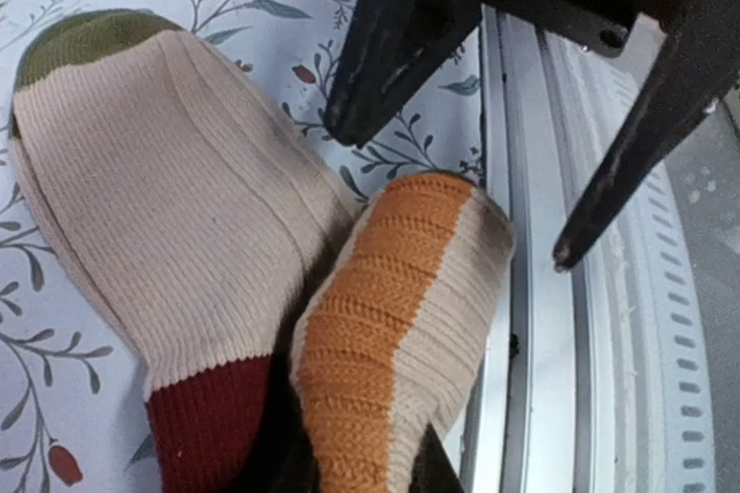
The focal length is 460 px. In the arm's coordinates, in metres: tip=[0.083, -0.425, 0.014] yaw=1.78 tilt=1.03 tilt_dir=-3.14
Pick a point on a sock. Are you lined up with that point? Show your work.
Sock: pixel (179, 199)
Where the gripper would land, going straight down: (366, 436)
Error right in the image ≈ -0.051 m
Error up in the image ≈ 0.058 m
Image right, in the arm's axes = (cos(yaw), sin(yaw)) = (cos(1.78), sin(1.78)) = (-0.208, 0.978)
Image up, in the arm's axes = (-sin(yaw), cos(yaw)) = (-0.978, -0.208)
Move = error right * image right + error up * image up = -0.051 * (-0.208, 0.978) + 0.058 * (-0.978, -0.208) = (-0.046, -0.062) m
Target = tip + move = (0.083, -0.425) + (-0.046, -0.062) = (0.037, -0.487) m
Distance to move = sqrt((-0.046)^2 + (-0.062)^2) = 0.077 m
Lined up (within 0.02 m)? 0.077 >= 0.02, so no
